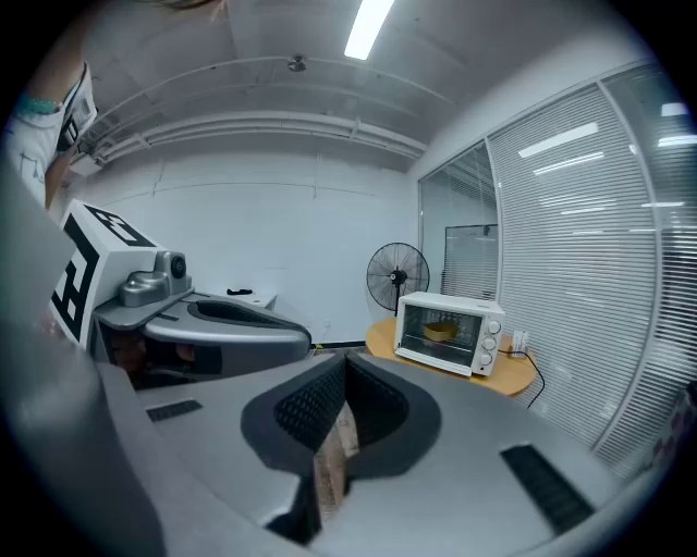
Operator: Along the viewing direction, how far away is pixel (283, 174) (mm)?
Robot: 1902 millimeters.
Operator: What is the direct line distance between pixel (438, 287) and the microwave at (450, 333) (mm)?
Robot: 1481 millimeters.
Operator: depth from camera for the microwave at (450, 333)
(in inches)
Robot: 25 inches.
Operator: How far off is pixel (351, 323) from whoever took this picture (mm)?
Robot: 2167 millimeters.
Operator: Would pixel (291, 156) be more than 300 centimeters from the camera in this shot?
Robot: Nope.
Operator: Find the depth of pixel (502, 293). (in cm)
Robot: 96 centimeters.
